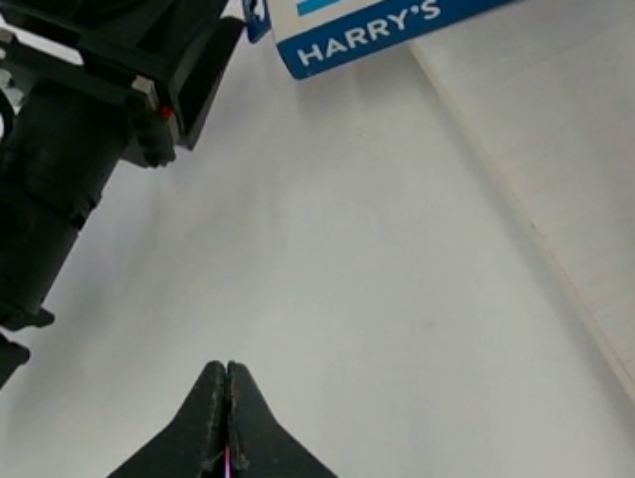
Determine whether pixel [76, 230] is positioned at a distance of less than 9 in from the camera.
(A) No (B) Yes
(A)
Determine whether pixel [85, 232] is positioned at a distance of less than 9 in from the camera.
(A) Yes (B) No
(B)
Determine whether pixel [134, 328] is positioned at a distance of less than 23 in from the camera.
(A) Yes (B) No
(A)
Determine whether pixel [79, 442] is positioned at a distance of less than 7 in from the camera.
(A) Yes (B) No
(B)
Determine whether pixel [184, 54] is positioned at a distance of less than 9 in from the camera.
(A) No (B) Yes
(A)
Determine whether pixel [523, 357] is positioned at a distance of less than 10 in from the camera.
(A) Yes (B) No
(B)
